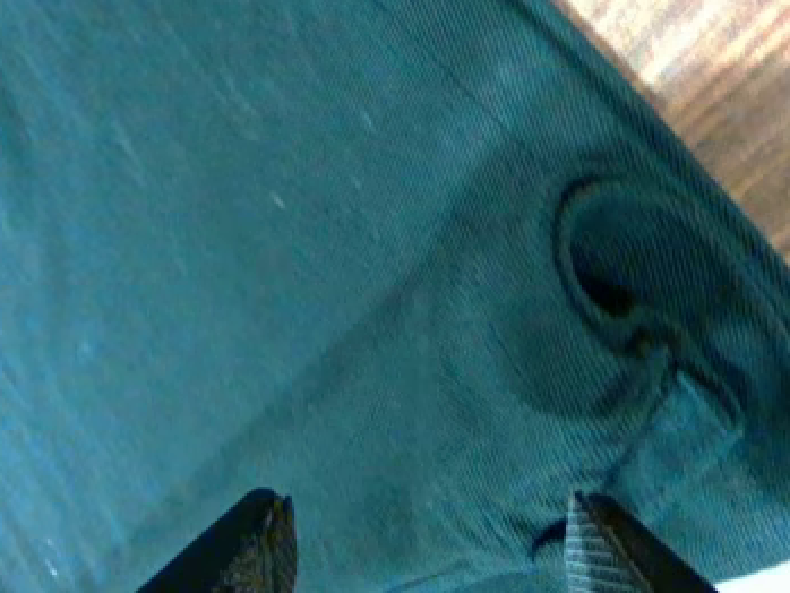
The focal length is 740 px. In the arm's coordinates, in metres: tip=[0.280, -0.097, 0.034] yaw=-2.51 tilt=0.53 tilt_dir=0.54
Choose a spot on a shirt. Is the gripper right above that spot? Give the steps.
Shirt: pixel (664, 324)
Going straight down, the gripper lands at: (543, 388)
Error right in the image ≈ 0.017 m
Error up in the image ≈ 0.015 m
Image right, in the arm's axes = (cos(yaw), sin(yaw)) = (cos(-2.51), sin(-2.51)) = (-0.807, -0.590)
Image up, in the arm's axes = (-sin(yaw), cos(yaw)) = (0.590, -0.807)
Move = error right · image right + error up · image up = 0.017 · (-0.807, -0.590) + 0.015 · (0.590, -0.807) = (-0.005, -0.022) m
Goal = tip + move = (0.280, -0.097) + (-0.005, -0.022) = (0.275, -0.119) m
Distance to move = √((-0.005)² + (-0.022)²) = 0.023 m
Lined up (within 0.02 m)? 0.023 ≥ 0.02, so no
